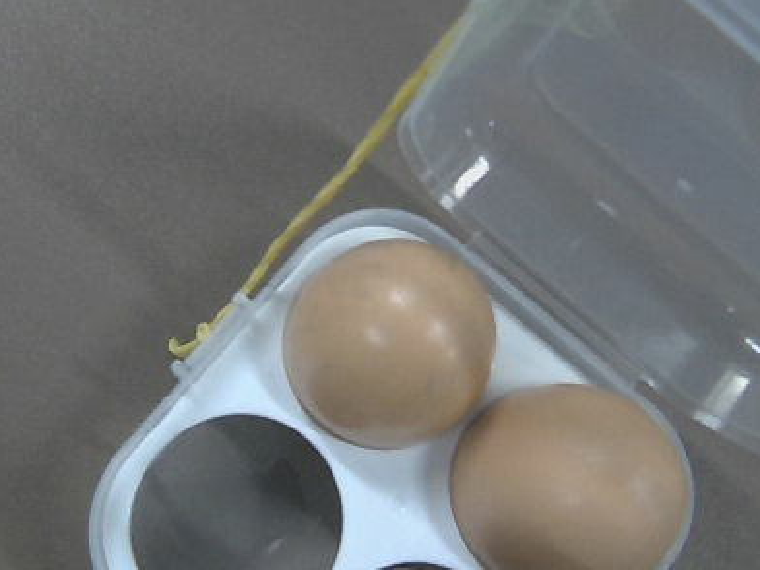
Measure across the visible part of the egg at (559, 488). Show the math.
True size ≈ 4.6 cm
Edges: (450, 481), (688, 498)
Size in pixels = √((688 - 450)² + (498 - 481)²) = 239 px
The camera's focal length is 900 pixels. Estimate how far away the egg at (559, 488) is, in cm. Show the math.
Depth = focal length × true size / size in pixels = 900 × 4.6 / 239 = 17.3 cm
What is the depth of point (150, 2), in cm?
23.8
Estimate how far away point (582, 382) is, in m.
0.199
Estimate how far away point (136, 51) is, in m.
0.234
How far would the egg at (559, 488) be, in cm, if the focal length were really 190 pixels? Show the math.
Depth = focal length × true size / size in pixels = 190 × 4.6 / 239 = 3.7 cm
